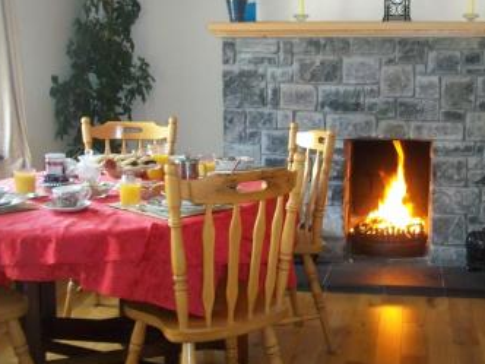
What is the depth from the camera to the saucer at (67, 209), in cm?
222.7
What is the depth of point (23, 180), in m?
2.494
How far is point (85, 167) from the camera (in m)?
2.594
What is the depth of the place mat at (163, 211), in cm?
220.5
